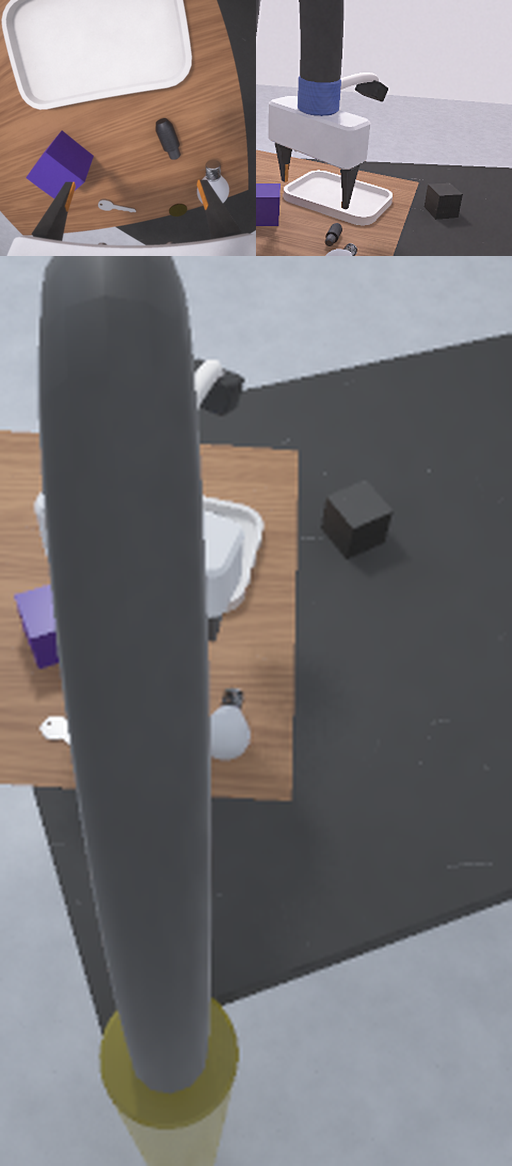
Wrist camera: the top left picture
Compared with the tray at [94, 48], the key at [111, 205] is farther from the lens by eight centimetres.
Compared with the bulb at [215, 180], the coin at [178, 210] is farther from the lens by five centimetres.
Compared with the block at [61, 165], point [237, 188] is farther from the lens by six centimetres.
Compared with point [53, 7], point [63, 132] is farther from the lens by six centimetres.
